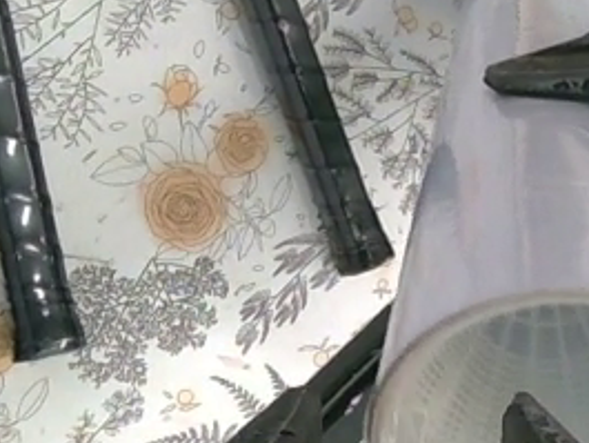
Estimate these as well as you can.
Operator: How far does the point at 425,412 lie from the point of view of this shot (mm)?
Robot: 154 mm.
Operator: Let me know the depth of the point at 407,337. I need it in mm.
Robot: 143 mm.
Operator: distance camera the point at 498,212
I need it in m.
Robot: 0.164 m.
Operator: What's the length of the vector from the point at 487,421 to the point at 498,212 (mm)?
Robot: 40 mm.
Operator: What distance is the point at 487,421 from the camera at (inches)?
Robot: 6.3 in.
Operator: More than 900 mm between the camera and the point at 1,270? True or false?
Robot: False.
